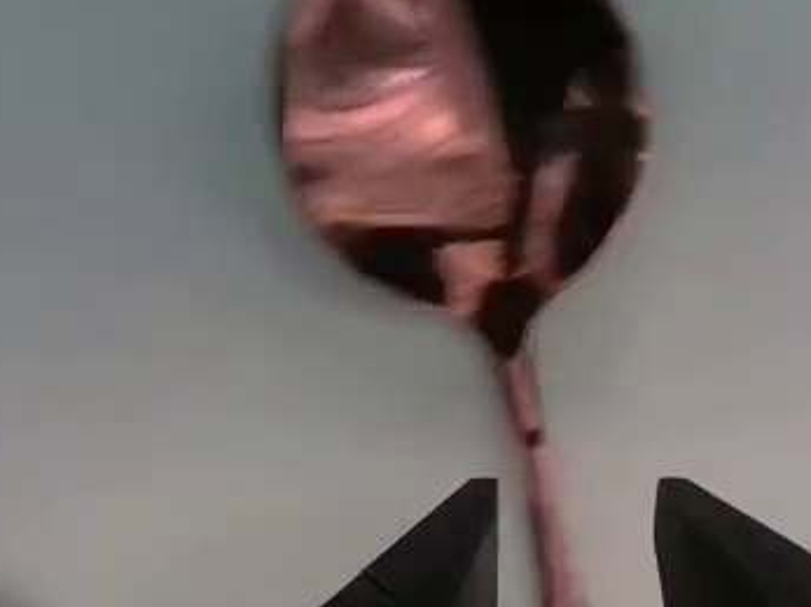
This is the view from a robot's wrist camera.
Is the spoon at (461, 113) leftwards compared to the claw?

yes

